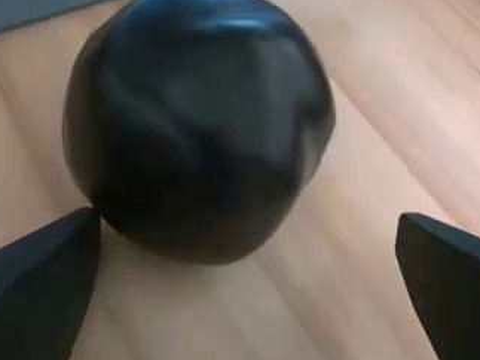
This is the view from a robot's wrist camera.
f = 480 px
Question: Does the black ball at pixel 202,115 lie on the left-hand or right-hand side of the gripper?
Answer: Left

